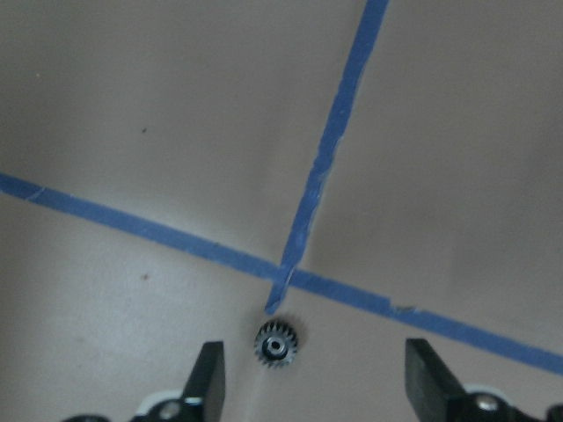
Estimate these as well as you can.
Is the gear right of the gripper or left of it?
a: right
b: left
b

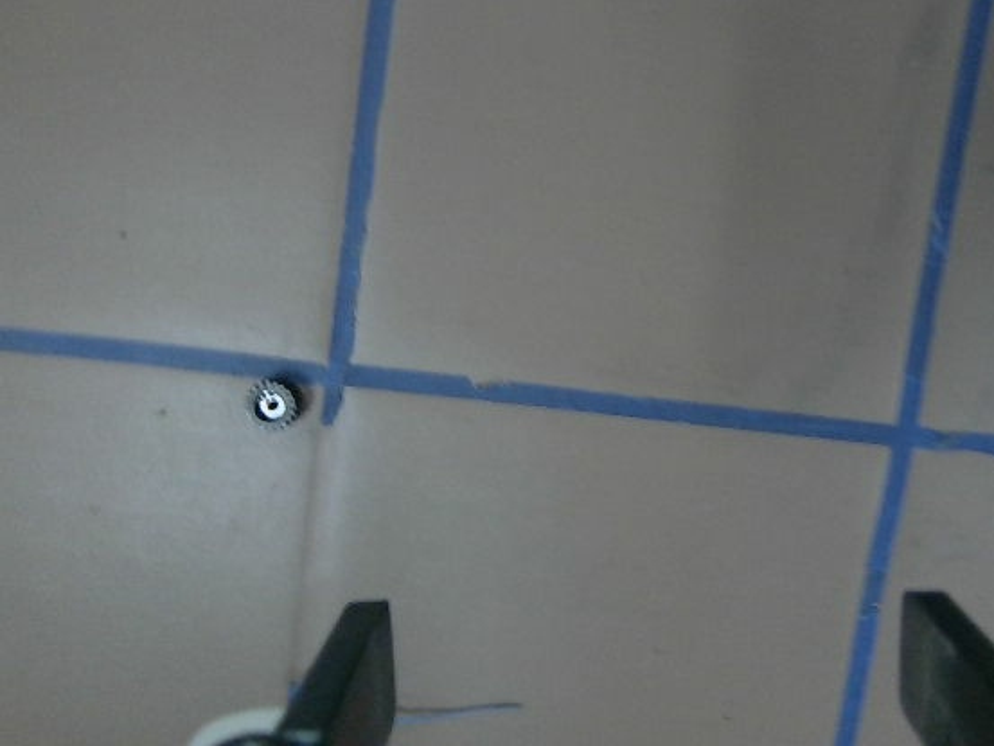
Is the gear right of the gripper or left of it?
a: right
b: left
b

